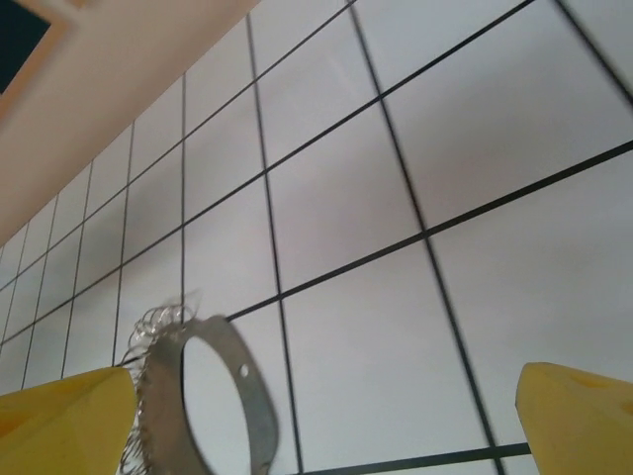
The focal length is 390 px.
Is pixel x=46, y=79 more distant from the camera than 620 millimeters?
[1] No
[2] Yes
[1] No

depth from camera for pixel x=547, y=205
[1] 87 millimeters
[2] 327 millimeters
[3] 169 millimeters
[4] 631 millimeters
[3] 169 millimeters

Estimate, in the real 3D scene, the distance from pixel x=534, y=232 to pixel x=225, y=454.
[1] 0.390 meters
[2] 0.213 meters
[2] 0.213 meters

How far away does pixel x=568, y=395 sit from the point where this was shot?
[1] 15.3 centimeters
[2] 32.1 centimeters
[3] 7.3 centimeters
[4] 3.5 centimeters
[3] 7.3 centimeters

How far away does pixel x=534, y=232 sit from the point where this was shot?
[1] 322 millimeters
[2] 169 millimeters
[2] 169 millimeters

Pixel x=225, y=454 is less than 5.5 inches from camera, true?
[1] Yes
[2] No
[2] No

